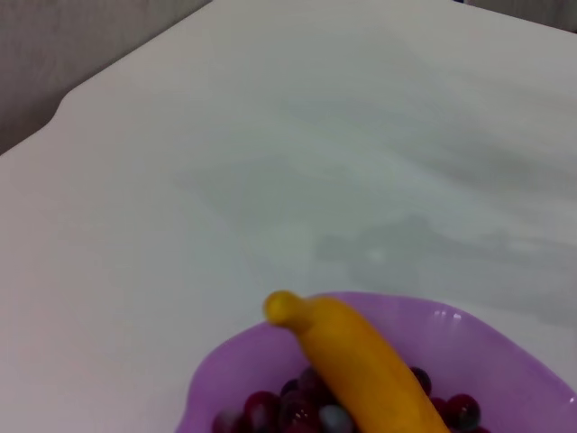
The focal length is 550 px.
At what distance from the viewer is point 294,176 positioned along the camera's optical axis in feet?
1.432

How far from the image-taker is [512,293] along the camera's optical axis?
356 millimetres

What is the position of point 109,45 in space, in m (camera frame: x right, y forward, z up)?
(-0.174, 0.558, 0.175)

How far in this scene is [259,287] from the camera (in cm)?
36.7

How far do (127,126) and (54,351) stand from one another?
217 millimetres

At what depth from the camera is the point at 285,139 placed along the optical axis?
1.531ft

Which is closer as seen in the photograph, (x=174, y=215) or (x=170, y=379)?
(x=170, y=379)

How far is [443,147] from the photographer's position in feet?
1.480

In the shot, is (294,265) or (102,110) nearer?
(294,265)

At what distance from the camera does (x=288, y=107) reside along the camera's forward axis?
0.496 meters

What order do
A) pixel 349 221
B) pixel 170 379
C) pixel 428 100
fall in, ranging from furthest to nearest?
pixel 428 100, pixel 349 221, pixel 170 379

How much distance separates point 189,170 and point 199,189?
25mm

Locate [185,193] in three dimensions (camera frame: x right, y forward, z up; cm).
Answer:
(-7.6, 42.8, 2.0)

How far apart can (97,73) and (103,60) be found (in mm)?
21

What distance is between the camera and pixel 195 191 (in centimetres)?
42.9

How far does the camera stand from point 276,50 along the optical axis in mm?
560

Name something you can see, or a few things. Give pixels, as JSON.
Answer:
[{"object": "grapes", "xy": [280, 410]}, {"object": "banana", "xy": [361, 361]}, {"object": "scalloped purple plate", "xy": [505, 352]}]

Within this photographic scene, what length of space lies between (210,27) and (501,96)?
306mm
